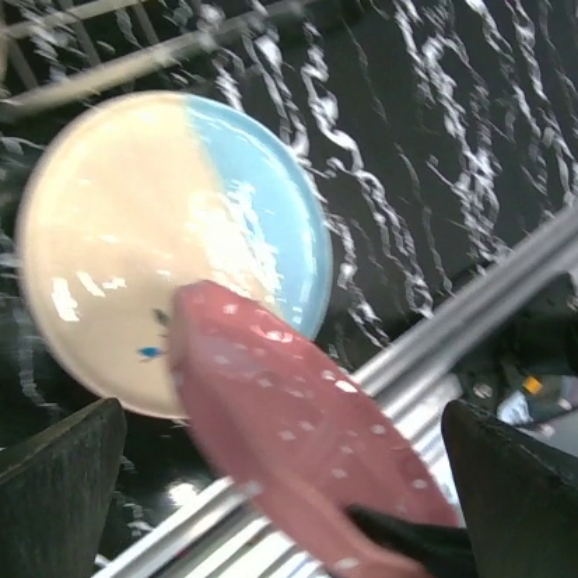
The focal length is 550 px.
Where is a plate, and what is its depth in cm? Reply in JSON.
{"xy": [163, 192], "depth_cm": 34.9}
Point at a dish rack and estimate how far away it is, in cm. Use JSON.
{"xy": [30, 52], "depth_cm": 32.0}
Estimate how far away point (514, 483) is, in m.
0.104
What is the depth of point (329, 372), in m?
0.299
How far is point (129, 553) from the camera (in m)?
0.362
